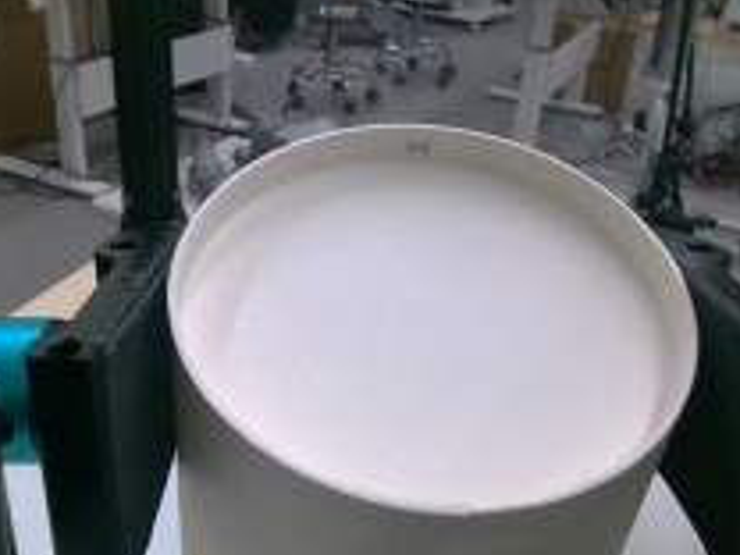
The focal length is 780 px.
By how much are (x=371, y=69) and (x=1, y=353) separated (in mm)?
3669

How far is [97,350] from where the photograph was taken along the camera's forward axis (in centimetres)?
7.3

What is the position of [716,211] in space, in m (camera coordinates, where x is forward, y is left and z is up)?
(2.485, -1.094, 0.209)

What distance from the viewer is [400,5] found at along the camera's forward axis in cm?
419.2

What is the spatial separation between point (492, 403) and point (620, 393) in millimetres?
14

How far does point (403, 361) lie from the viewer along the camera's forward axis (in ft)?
0.281

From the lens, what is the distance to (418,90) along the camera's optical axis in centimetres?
344.6

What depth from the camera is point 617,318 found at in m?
0.091

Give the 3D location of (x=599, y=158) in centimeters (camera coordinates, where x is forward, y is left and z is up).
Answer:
(283.2, -82.8, 43.2)

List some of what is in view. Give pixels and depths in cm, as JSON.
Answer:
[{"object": "cup", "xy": [432, 432], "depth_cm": 7.9}]

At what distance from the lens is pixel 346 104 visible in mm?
3125

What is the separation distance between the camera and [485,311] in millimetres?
91

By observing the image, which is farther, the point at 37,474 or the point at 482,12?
the point at 482,12

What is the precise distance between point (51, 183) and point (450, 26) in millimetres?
2888

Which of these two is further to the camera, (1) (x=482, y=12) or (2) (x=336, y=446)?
(1) (x=482, y=12)

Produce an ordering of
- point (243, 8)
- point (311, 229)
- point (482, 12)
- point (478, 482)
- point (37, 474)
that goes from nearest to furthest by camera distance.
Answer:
point (478, 482) → point (311, 229) → point (37, 474) → point (243, 8) → point (482, 12)

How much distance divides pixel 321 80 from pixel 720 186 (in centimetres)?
158.6

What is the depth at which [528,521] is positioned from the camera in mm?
71
